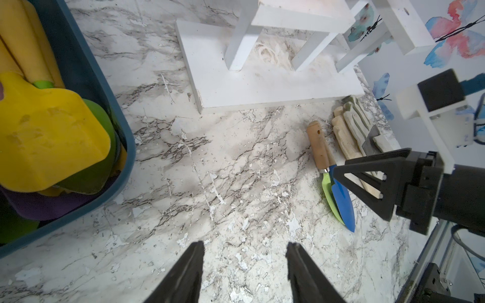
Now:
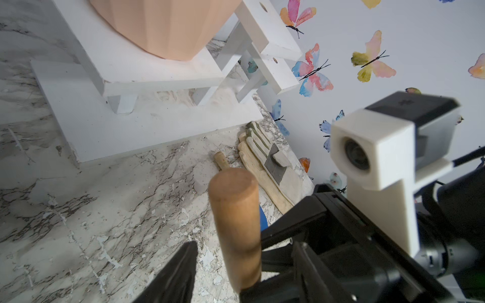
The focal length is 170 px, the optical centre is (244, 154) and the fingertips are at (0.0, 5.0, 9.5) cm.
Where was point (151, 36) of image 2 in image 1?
out of view
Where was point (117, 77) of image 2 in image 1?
[268, 0]
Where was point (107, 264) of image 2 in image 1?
[216, 198]
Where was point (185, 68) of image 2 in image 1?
[320, 3]
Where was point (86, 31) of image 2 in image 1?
out of view
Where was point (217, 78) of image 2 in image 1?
[346, 19]
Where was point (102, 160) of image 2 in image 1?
[217, 110]
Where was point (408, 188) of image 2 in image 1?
out of view
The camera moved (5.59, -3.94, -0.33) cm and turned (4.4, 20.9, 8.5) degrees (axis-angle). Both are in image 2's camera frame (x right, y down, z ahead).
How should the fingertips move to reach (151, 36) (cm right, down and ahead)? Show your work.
Match in image 1: out of view, so can't triangulate
Depth ~ 14.9 cm
Right of the camera ~ -8.2 cm
Down from the camera ~ -9.7 cm
From the fingertips = (right, down, depth) - fingertips = (-8.2, -9.7, 14.9) - (0.0, 5.0, 9.5) = (-8.2, -14.7, 5.4) cm
Is that point where the fingertips would close? no
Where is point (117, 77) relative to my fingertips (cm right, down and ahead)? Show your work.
Match in image 1: (268, 0)
Lens distortion: small
Without the rotation = (268, 0) rotated by (-4.4, -20.9, -8.5) degrees = (184, 20)
Disparity in x = 184 - 117 = 67 px
Pixels from centre = 184 - 244 = -60 px
Depth = (focal length * move right - pixels from centre * move ahead) / disparity = (170 * 5.59 - (-60) * (-0.33)) / 67 = (950.3 - 19.8) / 67 = 930.5 / 67 = 13.9 cm
Right of the camera ~ -10.4 cm
Down from the camera ~ -5.9 cm
From the fingertips = (right, down, depth) - fingertips = (-10.4, -5.9, 13.9) - (0.0, 5.0, 9.5) = (-10.4, -10.9, 4.4) cm
Is that point where the fingertips would close? no
